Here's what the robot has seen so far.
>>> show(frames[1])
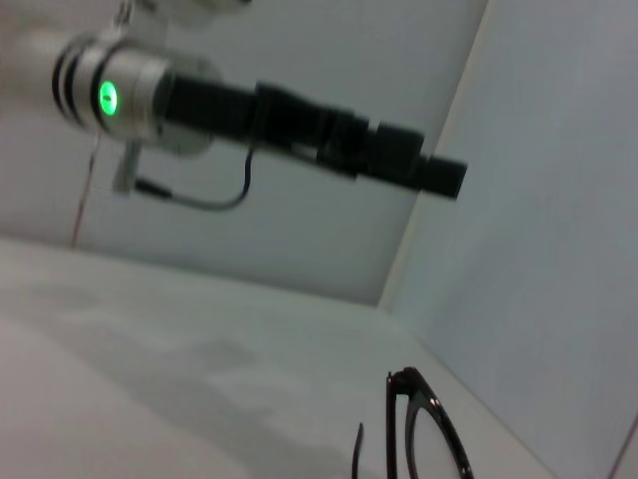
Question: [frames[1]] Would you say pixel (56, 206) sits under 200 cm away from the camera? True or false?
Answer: True

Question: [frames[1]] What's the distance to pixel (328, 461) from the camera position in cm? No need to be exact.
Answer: 49

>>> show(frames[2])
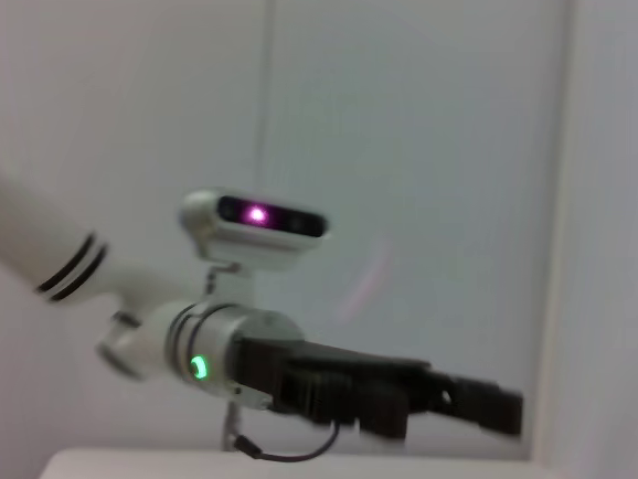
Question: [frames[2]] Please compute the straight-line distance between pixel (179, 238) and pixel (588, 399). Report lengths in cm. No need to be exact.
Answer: 47

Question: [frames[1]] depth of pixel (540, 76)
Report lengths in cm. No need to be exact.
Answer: 71

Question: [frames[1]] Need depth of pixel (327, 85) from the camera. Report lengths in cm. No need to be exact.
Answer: 76

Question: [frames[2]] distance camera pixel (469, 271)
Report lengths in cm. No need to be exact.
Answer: 79

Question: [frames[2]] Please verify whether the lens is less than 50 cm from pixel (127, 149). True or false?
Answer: False

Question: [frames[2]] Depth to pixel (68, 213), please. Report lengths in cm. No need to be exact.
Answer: 68

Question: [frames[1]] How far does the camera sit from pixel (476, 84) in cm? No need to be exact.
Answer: 81

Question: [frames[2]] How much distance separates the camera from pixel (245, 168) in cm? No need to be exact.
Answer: 72

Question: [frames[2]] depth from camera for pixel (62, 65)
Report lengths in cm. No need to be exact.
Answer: 67

